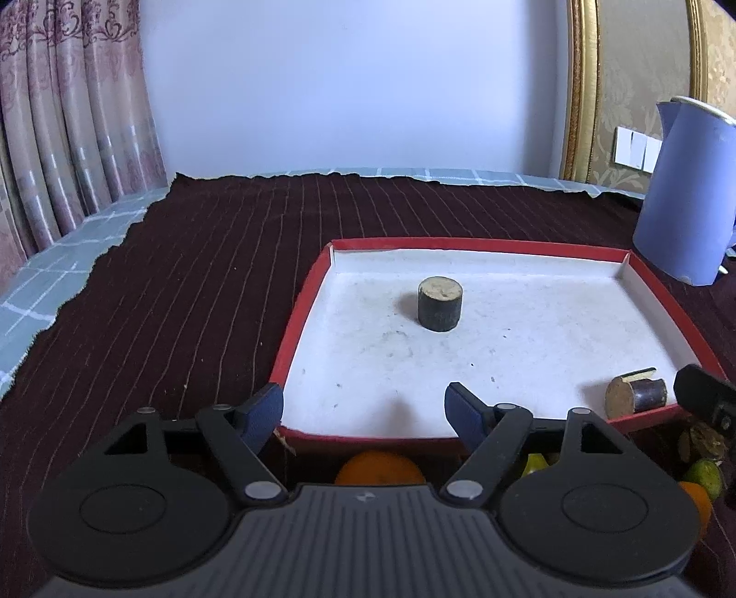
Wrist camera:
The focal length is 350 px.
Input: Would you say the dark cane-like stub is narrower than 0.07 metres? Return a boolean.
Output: true
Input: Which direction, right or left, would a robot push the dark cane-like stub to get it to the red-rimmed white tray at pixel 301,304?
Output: left
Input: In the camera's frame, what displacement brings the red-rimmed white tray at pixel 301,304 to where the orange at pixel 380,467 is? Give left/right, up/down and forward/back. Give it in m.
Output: right: 0.050 / down: 0.073 / back: 0.095
